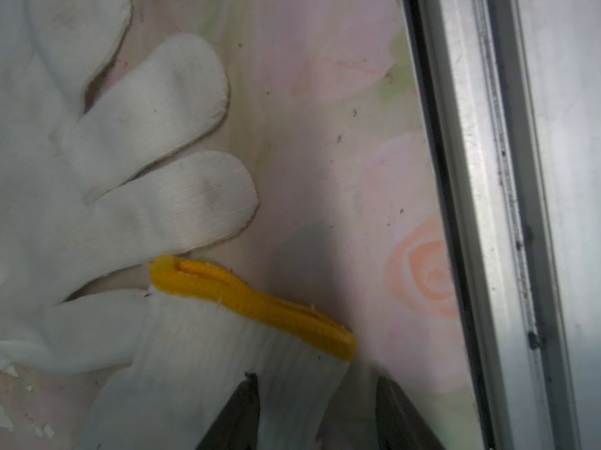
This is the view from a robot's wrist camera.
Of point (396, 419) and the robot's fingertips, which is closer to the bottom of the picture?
point (396, 419)

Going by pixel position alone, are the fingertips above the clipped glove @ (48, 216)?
no

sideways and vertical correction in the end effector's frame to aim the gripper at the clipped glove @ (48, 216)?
10.8cm to the left, then 3.9cm up

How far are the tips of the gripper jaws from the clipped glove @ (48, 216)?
12.2cm

